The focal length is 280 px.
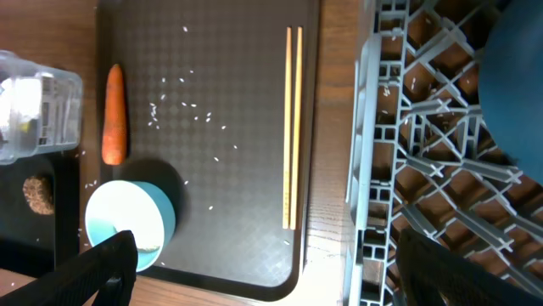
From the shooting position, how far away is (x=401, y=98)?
28.8cm

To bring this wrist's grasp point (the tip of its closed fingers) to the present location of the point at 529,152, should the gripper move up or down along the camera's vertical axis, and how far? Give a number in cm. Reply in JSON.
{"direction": "up", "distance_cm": 3.4}

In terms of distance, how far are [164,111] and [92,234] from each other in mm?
191

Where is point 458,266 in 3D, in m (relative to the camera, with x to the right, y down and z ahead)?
(0.048, 0.029, 0.069)

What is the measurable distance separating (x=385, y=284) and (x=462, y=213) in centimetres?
11.5

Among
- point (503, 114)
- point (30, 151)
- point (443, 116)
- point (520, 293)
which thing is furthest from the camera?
point (30, 151)

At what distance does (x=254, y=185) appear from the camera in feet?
1.151

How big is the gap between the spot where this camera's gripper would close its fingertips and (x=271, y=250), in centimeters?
27.5

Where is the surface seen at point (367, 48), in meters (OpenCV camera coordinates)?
(0.080, -0.083, 0.222)

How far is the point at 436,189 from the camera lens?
0.281 m

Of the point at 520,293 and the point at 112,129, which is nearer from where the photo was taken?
the point at 520,293

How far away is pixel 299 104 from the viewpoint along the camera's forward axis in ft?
1.065

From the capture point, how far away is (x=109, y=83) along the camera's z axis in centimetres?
37.1

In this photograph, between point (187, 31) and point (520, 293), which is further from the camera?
point (187, 31)

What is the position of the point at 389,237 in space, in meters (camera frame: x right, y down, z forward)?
(0.135, 0.096, 0.306)

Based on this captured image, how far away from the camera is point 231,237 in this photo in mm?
366

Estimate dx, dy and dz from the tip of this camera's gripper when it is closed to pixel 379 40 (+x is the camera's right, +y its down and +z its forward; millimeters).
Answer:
(86, -121, 118)

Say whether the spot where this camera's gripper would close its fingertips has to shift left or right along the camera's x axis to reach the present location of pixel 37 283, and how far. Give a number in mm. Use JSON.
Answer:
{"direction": "left", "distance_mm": 51}

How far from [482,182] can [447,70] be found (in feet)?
0.399

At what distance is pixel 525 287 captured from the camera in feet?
0.839

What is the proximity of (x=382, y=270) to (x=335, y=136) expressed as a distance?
0.535 feet

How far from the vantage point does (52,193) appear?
1.396 ft

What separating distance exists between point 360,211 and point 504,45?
16.7 centimetres

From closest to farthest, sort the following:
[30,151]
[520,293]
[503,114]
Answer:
1. [520,293]
2. [503,114]
3. [30,151]

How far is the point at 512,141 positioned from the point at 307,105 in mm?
185

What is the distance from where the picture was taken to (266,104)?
1.105ft

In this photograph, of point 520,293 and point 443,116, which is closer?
point 520,293
